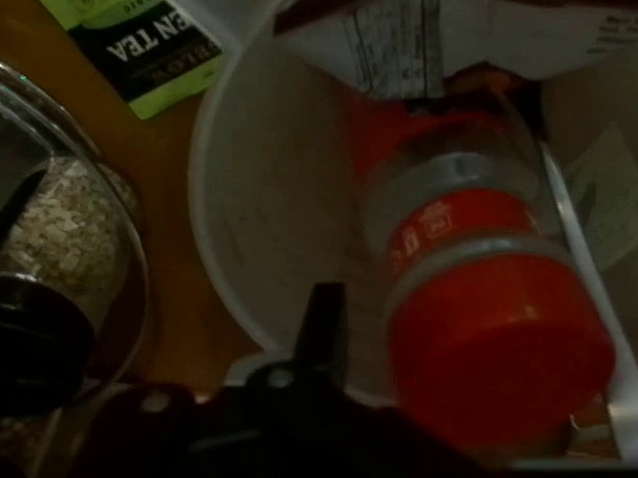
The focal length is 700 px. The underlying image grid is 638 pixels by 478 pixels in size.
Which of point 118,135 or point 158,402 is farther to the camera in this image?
point 118,135

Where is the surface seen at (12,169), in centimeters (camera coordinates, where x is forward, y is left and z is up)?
(28.3, 11.5, 2.7)

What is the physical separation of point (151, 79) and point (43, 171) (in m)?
0.05

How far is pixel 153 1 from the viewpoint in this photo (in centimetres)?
25.3

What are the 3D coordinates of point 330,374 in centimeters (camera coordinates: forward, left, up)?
(12.5, -0.2, -2.4)

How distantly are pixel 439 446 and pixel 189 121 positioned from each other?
216mm

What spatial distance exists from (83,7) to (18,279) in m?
0.10

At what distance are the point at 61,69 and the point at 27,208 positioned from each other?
0.202 ft

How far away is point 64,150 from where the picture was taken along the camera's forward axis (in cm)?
27.5

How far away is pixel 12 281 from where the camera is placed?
0.21 metres

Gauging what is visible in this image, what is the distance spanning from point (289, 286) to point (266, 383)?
3.39 inches

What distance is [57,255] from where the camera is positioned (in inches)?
9.03

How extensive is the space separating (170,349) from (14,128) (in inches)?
5.23

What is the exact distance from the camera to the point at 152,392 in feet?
0.37

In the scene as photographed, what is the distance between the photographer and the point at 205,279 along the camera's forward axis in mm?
330

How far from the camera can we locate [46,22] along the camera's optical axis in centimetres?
26.2

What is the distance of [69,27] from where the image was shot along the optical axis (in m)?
0.26

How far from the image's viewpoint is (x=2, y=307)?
0.21 metres

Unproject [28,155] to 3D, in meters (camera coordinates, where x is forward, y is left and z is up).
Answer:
(0.282, 0.109, 0.032)

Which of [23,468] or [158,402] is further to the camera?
[23,468]
